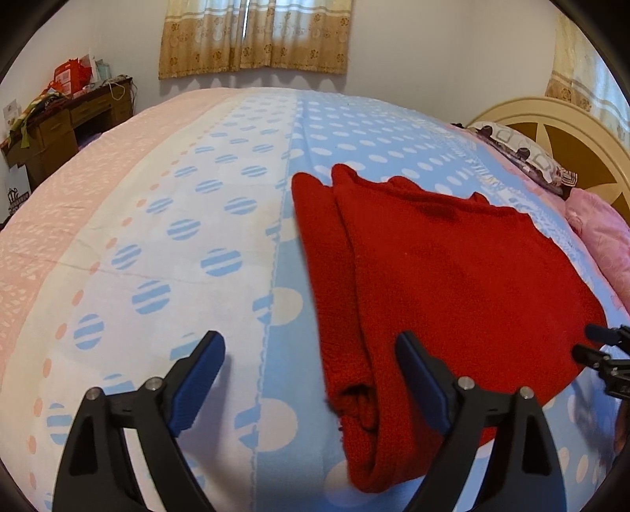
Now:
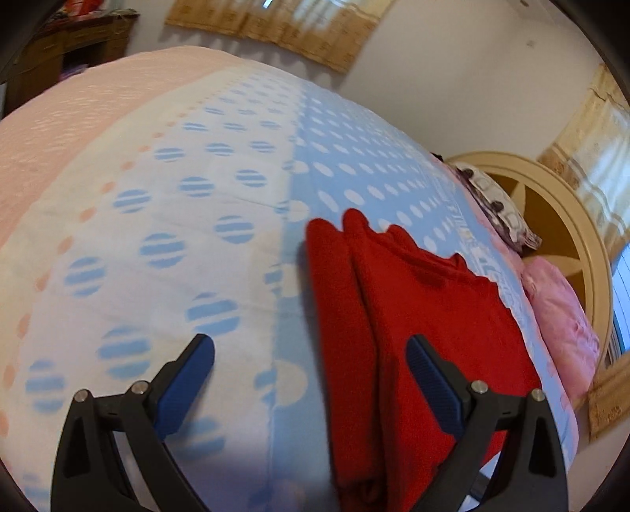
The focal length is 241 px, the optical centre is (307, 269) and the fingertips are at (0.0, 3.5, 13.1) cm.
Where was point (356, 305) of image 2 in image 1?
[342, 233]
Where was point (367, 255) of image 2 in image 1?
[354, 195]
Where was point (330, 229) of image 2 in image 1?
[313, 180]
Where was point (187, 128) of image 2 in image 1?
[198, 152]
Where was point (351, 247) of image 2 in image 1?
[336, 192]
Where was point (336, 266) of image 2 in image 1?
[320, 206]
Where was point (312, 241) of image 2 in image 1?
[295, 190]
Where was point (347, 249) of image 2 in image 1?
[334, 194]
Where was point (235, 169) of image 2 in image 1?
[240, 168]
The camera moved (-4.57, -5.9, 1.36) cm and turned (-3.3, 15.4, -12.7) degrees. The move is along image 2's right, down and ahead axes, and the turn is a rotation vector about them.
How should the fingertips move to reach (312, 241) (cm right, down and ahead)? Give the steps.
In image 1: (295, 190)
Lens distortion: small
Without the rotation = (295, 190) rotated by (3.3, -15.4, 12.7) degrees = (248, 162)
Parallax in y = 162 - 241 = -79 px
Pixels from centre = 162 - 269 = -107 px
Depth = (focal length * move down - pixels from centre * move ahead) / parallax = (241 * (-5.9) - (-107) * 1.36) / (-79) = (-1421.9 - (-145.52)) / (-79) = -1276.38 / (-79) = 16.2 cm
Right of the camera = (x - centre x) * depth / focal length = (312 - 307) * 16.2 / 241 = 0.3 cm
Down from the camera = (y - centre y) * depth / focal length = (241 - 269) * 16.2 / 241 = -1.9 cm
From the fingertips = (right, down, depth) - fingertips = (0.3, -1.9, 16.2) - (0.0, 3.5, 13.1) = (0.3, -5.4, 3.1) cm
Would the fingertips close on that exact spot? no
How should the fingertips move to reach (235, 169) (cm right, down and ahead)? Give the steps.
In image 1: (240, 168)
Lens distortion: too large to triangulate
Estimated depth ≈ 21.5 cm
Right of the camera ≈ -7.1 cm
Down from the camera ≈ -9.8 cm
From the fingertips = (right, down, depth) - fingertips = (-7.1, -9.8, 21.5) - (0.0, 3.5, 13.1) = (-7.1, -13.3, 8.4) cm
Would the fingertips close on that exact spot? no
